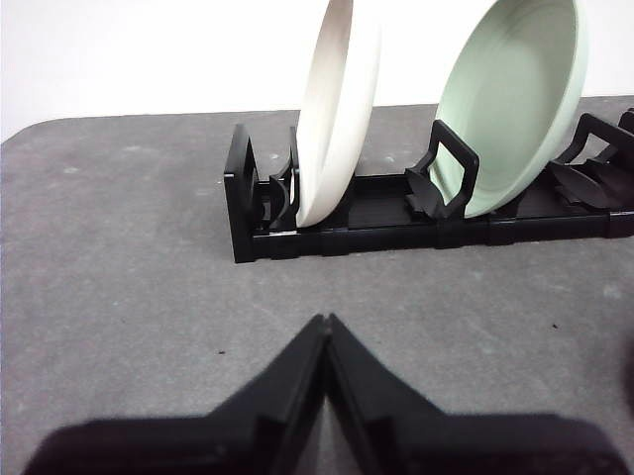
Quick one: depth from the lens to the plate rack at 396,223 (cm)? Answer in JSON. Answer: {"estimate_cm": 41.2}
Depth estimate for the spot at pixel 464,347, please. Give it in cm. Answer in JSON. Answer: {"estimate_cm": 28.5}
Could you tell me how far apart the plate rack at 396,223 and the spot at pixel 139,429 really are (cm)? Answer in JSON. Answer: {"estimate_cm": 36.9}
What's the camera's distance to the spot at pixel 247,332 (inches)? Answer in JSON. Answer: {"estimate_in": 11.7}
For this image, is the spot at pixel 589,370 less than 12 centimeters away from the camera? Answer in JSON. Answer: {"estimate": false}
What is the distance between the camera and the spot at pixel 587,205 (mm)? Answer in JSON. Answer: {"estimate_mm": 407}
